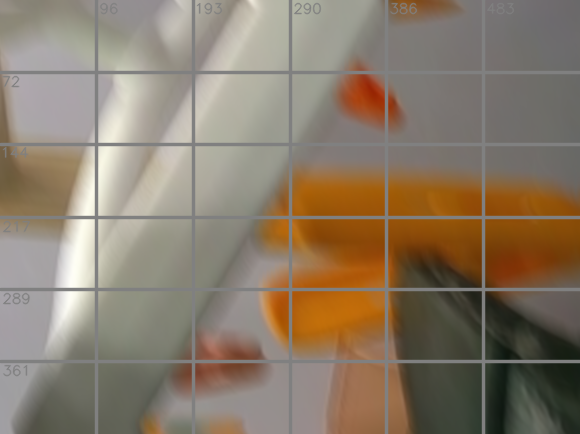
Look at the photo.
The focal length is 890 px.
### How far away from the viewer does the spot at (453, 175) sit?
31.6 inches

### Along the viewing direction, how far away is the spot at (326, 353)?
30.7 inches

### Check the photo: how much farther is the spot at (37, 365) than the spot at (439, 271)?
23.9 inches

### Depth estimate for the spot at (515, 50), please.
32.2 inches

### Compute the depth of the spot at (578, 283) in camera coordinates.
32.8 inches

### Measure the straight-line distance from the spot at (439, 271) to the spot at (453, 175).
27.0 inches

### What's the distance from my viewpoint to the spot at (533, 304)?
32.7 inches

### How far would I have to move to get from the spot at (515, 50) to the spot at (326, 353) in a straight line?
12.7 inches

